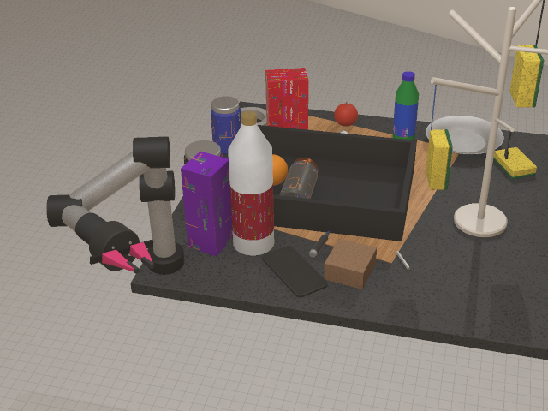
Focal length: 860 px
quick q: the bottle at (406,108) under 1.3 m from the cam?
no
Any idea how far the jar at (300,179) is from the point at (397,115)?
around 0.37 m
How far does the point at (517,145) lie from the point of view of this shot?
around 2.14 m
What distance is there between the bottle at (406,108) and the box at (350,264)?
around 0.57 m
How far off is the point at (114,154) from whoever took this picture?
around 3.61 m
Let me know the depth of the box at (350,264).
around 1.70 m
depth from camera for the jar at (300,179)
around 1.90 m
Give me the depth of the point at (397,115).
around 2.13 m
